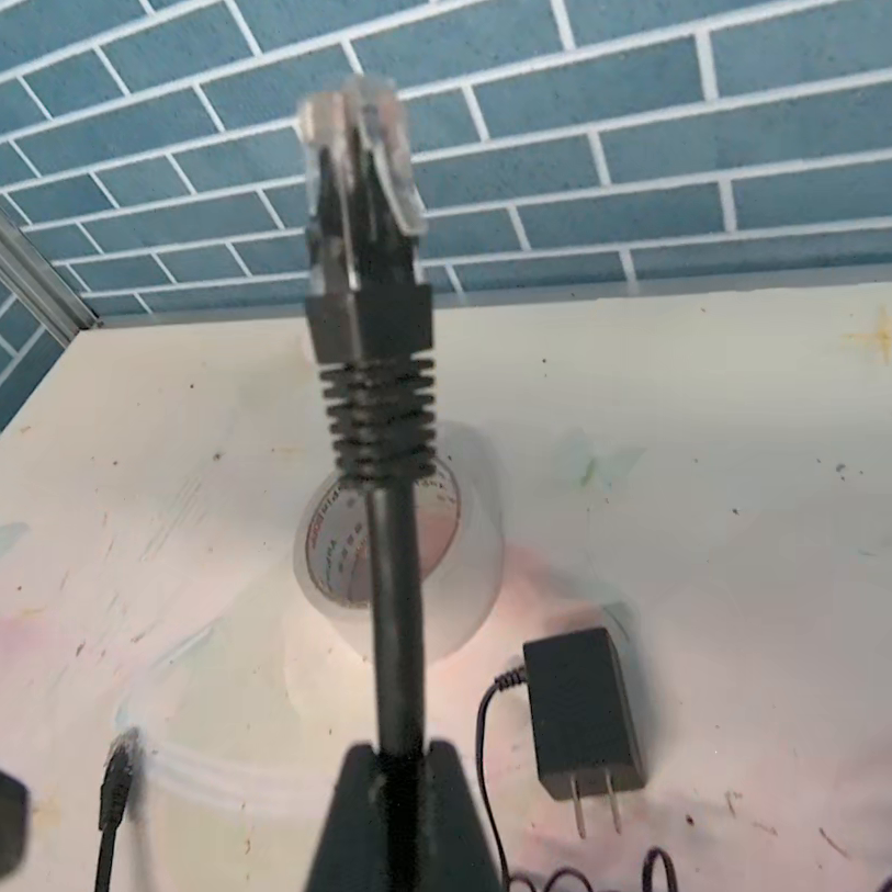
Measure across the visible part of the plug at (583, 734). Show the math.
Physical span ~ 3.7 cm
Edge pixels: (535, 746), (633, 723)
Apparent span = sqrt((633 - 535)**2 + (746 - 723)**2) = 101 px
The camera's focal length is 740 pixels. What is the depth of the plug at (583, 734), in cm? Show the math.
Distance = focal length * physical span / apparent span = 740 * 3.7 / 101 = 27.1 cm
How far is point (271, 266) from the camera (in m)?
0.609
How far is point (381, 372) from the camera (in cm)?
8.2
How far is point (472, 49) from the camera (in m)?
0.404
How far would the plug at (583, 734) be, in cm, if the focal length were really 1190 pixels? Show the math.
Distance = focal length * physical span / apparent span = 1190 * 3.7 / 101 = 43.6 cm
